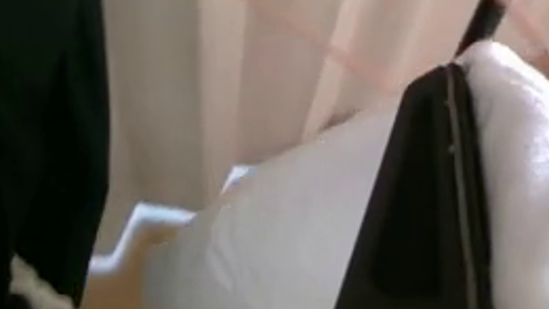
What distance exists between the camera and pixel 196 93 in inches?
42.66

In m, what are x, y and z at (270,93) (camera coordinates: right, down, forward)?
(-0.002, -0.112, 1.274)

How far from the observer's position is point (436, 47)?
54.99 inches

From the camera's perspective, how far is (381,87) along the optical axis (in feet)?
4.644

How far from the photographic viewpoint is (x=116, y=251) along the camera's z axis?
141.9 cm

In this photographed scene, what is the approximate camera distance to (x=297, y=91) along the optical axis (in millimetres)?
1269

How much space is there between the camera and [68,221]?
512 mm

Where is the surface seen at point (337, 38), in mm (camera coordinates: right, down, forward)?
(116, -208, 1237)

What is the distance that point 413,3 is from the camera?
1221 millimetres

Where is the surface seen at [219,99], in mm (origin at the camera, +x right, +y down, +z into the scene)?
(-83, -91, 1172)

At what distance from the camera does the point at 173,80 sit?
3.484 feet

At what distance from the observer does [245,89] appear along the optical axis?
1.261 m

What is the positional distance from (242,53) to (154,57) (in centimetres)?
20.3
